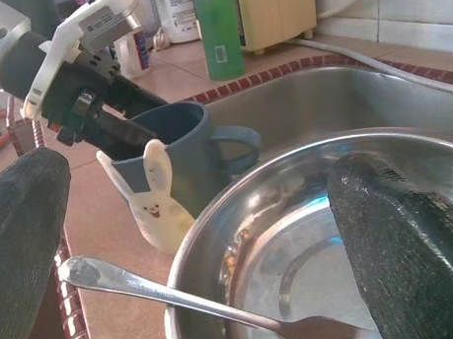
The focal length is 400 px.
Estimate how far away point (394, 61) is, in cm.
55.7
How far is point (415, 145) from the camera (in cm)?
17.6
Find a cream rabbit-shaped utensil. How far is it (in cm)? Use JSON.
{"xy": [164, 220], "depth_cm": 26.6}
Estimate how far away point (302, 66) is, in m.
0.652
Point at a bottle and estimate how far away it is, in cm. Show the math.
Pixel: (216, 8)
Endpoints: (197, 17), (236, 9)
Size in pixels = √((236 − 197)² + (17 − 9)²) = 40 px
Real size ≈ 6.1 cm
Depth = focal length × real size / size in pixels = 400 × 6.1 / 40 = 61.0 cm
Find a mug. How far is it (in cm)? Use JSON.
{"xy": [200, 141], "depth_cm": 24.9}
